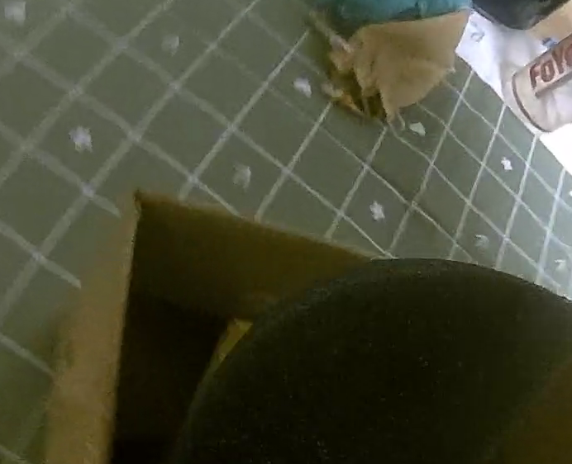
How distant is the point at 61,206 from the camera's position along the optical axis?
1.058 feet

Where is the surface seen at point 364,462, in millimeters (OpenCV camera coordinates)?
(15, 44, 111)

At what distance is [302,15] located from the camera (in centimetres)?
46.0

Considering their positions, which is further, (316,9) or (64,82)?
(316,9)

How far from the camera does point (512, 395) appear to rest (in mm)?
109

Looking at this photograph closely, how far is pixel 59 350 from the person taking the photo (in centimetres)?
29.6

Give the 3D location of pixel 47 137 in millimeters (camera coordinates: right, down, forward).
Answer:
(-135, -57, 331)

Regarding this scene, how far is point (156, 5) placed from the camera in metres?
0.397

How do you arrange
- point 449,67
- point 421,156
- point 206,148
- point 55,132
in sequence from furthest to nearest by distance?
point 449,67, point 421,156, point 206,148, point 55,132

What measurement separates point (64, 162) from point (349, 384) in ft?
0.886

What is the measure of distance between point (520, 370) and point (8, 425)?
253 millimetres

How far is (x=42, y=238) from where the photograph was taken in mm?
312

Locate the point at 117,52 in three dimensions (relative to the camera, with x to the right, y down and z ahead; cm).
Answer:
(-10.6, -11.7, 37.1)

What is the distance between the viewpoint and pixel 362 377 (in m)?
0.108

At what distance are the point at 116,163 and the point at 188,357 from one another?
12.2cm

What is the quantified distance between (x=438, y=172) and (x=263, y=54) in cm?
16.3

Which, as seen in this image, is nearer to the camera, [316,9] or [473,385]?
[473,385]

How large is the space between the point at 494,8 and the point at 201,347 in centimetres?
46.3

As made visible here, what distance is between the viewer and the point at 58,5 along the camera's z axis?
1.187ft

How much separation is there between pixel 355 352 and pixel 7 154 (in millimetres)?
275

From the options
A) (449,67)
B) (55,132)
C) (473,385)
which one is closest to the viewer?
(473,385)

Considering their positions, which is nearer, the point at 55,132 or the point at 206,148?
the point at 55,132

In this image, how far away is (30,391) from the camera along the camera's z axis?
0.925 ft
